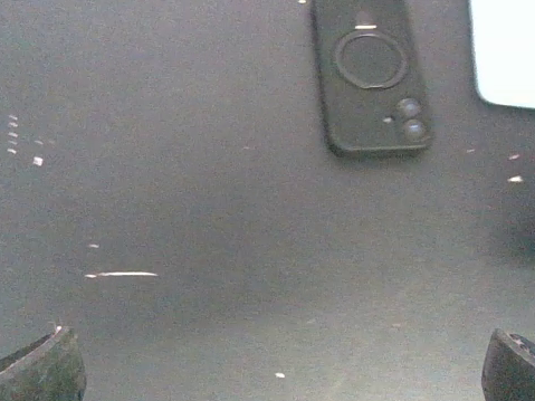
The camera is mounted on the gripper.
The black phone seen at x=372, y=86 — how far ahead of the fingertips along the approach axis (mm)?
251 mm ahead.

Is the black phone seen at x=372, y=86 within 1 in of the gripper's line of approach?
Nope

